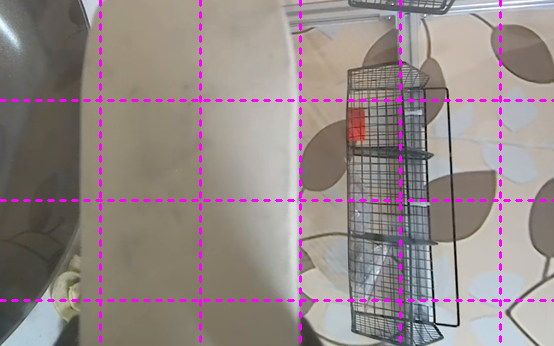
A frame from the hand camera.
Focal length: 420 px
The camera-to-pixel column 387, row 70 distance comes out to 76.1 cm.
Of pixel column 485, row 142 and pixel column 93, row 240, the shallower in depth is pixel column 93, row 240.
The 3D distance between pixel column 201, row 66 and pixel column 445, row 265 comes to 75.0 cm.
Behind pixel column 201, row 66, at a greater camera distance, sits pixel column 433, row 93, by 70.4 cm.
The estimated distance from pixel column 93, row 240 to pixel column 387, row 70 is 74.9 cm.
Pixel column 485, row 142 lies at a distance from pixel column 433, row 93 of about 10.6 cm.
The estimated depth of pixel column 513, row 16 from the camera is 77.4 cm.
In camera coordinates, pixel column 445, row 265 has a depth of 75.8 cm.
